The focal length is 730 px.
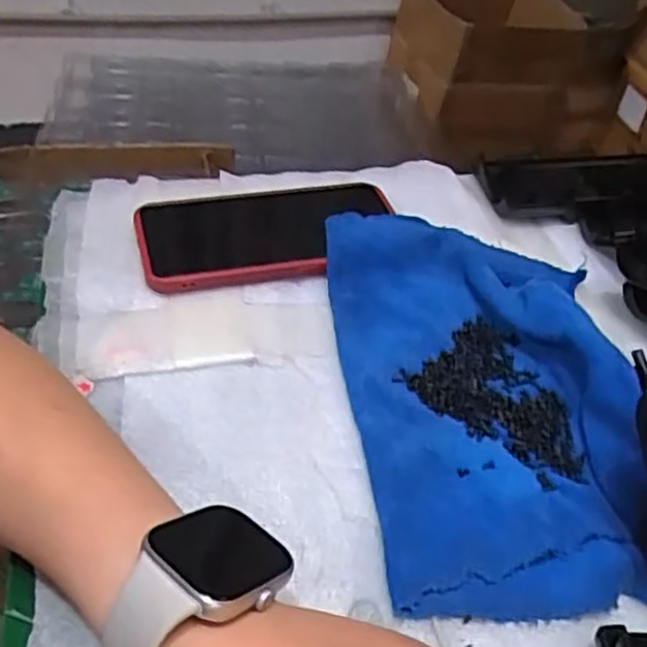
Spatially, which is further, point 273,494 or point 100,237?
point 100,237

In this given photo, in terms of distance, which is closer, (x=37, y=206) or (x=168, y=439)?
(x=168, y=439)

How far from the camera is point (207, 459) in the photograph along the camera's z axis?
1.119 feet

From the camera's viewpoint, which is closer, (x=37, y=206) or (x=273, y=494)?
(x=273, y=494)

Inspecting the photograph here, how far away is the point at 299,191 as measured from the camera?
47.9cm

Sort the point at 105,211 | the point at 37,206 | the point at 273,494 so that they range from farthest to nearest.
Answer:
the point at 37,206
the point at 105,211
the point at 273,494

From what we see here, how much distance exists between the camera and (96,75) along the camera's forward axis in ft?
4.965

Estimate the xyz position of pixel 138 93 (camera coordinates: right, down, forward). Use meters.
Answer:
(-0.381, -0.474, 1.479)

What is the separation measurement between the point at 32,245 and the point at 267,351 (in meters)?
0.648

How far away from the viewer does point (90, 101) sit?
144.6cm

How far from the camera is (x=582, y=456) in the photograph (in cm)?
35.8

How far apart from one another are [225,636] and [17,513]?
0.317ft

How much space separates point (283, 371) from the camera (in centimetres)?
38.7

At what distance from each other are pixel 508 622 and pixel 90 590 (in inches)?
6.48

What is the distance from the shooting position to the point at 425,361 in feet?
1.283

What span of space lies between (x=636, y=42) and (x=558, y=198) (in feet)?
4.436

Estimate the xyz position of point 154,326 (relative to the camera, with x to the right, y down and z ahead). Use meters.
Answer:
(-0.093, 0.002, 0.399)

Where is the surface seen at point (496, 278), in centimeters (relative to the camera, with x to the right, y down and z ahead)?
(10.2, -2.7, 42.9)

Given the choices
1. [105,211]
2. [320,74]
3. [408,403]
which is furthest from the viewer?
[320,74]

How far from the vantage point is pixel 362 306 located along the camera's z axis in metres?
0.418

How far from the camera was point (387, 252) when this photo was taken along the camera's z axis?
44.5 centimetres

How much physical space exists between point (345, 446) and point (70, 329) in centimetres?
16.7

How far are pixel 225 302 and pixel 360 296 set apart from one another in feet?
0.255
